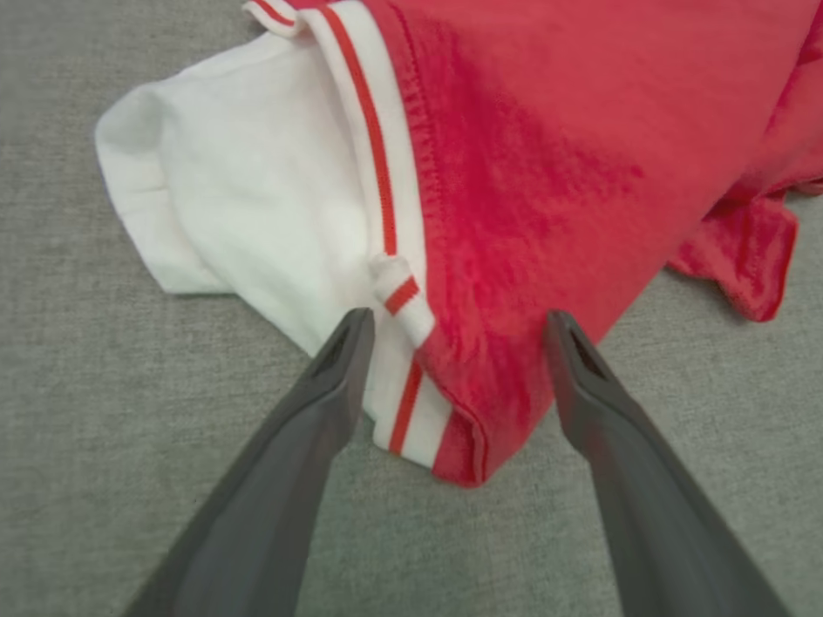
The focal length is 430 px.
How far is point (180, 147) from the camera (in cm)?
10.9
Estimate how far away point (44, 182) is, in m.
0.114
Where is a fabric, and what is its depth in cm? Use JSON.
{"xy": [85, 389], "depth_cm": 9.9}
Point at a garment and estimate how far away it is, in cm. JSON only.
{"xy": [449, 162], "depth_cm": 11.9}
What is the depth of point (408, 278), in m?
0.099
